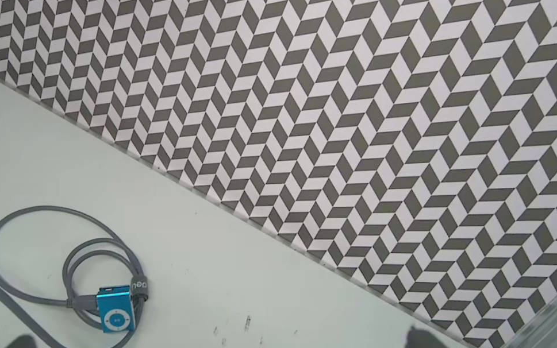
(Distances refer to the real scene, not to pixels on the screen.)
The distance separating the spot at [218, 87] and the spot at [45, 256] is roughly thirty centimetres.
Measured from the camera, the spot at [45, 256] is thirty-eight centimetres away.
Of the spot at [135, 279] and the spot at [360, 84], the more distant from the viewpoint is the spot at [360, 84].
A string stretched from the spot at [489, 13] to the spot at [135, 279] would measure forty-seven centimetres.
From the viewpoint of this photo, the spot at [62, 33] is fifty-two centimetres away.
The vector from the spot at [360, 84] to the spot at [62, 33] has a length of forty-three centimetres.
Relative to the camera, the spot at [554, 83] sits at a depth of forty-eight centimetres.
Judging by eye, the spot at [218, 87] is fifty-three centimetres from the camera.
